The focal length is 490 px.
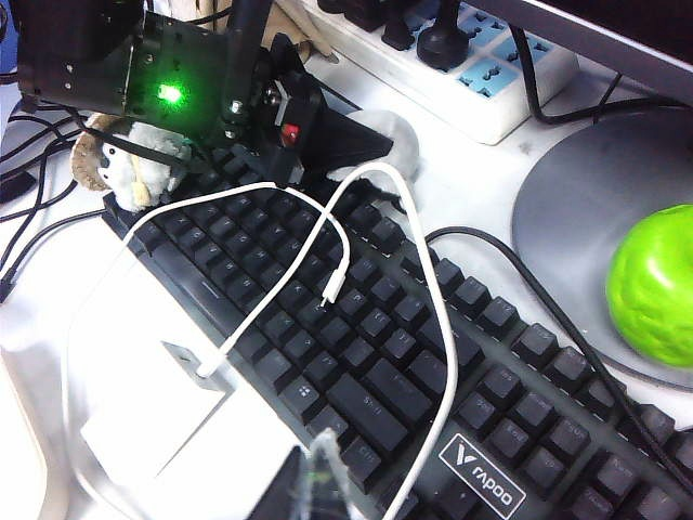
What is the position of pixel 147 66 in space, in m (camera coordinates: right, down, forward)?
(-0.100, -0.094, 0.242)

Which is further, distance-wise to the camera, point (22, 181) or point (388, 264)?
point (22, 181)

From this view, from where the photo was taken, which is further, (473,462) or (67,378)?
(67,378)

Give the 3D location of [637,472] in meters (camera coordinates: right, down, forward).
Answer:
(0.127, 0.096, 0.221)

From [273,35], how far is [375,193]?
0.587ft

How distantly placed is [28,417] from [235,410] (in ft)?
0.370

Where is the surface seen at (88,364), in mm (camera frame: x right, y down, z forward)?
(-180, 72, 336)

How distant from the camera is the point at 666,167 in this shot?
0.324 meters

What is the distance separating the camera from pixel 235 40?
0.247m

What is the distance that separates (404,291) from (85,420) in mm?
220

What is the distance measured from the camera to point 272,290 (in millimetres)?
295

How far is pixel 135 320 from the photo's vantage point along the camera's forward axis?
34.8 cm

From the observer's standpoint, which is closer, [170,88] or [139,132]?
[170,88]

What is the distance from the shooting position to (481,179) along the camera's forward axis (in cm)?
36.2

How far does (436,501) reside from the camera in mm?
234

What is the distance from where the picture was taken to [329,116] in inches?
11.42

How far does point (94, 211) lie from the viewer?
398mm

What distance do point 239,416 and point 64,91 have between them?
0.199m

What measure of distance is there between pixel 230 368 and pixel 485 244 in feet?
0.616

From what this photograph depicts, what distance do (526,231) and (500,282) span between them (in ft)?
0.122

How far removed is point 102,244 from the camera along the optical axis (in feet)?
1.276

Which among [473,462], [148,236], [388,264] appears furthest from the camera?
[148,236]

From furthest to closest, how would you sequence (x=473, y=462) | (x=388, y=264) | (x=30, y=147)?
(x=30, y=147), (x=388, y=264), (x=473, y=462)
